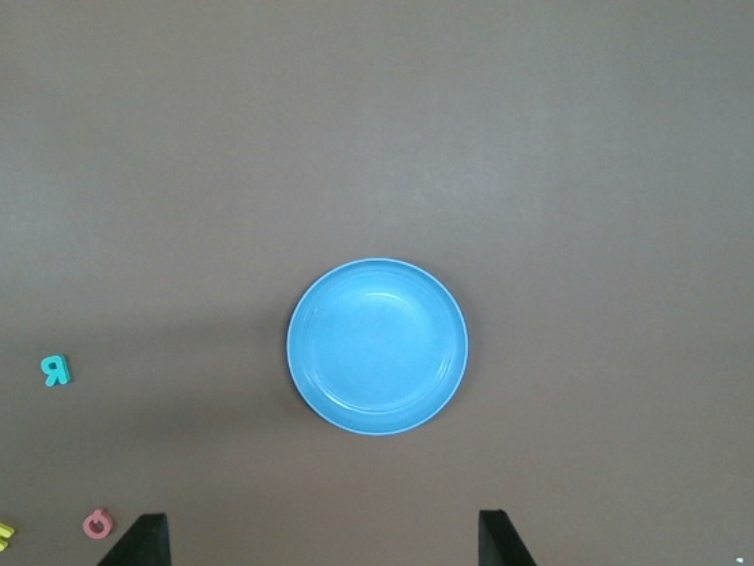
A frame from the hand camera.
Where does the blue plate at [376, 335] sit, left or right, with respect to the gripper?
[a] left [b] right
[b] right

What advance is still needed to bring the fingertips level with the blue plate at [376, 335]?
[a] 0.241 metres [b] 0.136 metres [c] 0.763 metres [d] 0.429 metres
[d] 0.429 metres

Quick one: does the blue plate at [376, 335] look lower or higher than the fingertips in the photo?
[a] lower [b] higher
[b] higher

